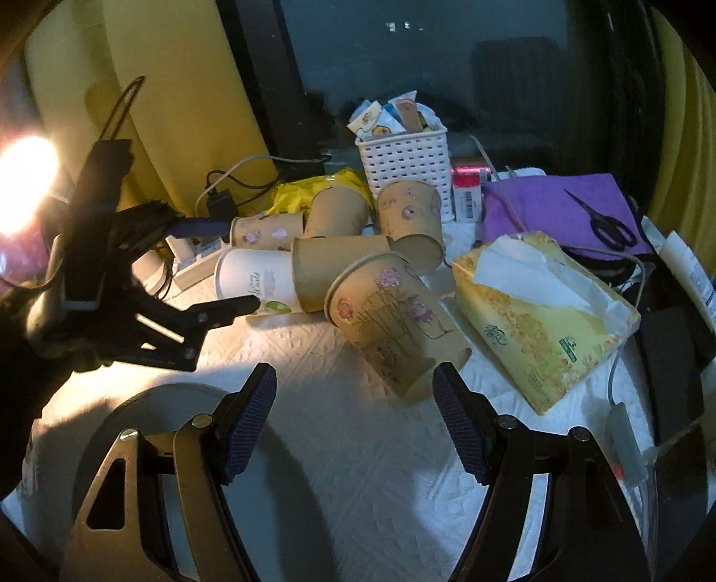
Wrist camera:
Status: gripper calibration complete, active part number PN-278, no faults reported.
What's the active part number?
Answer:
The active part number is PN-278.
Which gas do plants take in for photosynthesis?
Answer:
Carbon dioxide
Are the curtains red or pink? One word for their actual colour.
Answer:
Yellow
Find the depth of the grey round disc seen at 147,417. (in inches) Reply in plain English.
Answer:
Maybe 7.4 in.
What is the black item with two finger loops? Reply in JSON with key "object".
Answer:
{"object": "scissors"}
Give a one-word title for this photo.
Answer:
Cups
